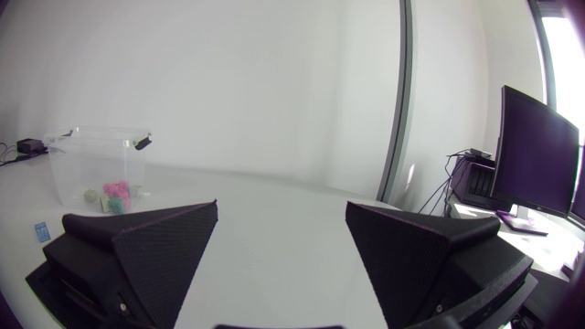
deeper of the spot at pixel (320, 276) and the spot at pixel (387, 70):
The spot at pixel (387, 70).
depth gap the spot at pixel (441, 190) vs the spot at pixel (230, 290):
80.8 cm.
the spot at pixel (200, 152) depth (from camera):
76.1 cm.
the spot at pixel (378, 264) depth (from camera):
6.8 cm.
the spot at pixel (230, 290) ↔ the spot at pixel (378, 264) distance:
26.7 cm.
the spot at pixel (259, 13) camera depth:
68.1 cm.
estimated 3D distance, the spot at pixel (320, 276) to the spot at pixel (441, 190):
122.8 cm.
